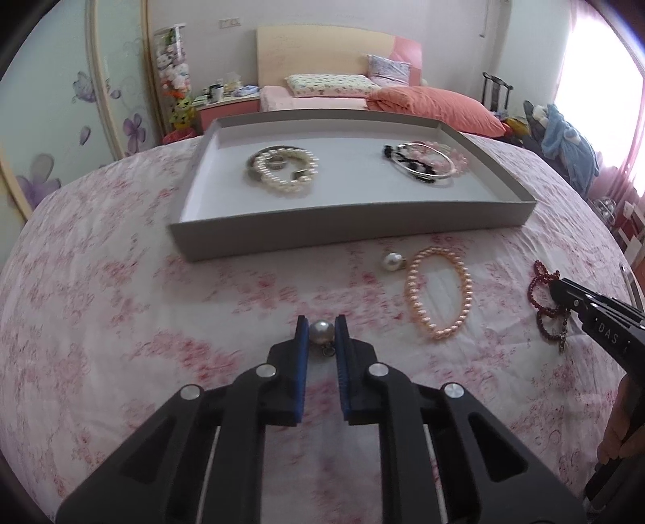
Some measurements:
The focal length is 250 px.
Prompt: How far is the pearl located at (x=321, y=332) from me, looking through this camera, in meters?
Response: 0.121

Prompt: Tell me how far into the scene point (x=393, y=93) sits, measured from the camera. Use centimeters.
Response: 104.5

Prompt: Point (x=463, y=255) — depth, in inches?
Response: 6.8

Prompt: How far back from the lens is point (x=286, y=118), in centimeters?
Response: 27.4

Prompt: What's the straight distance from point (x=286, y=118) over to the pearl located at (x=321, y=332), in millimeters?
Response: 271

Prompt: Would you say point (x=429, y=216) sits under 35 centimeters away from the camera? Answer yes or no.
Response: Yes.

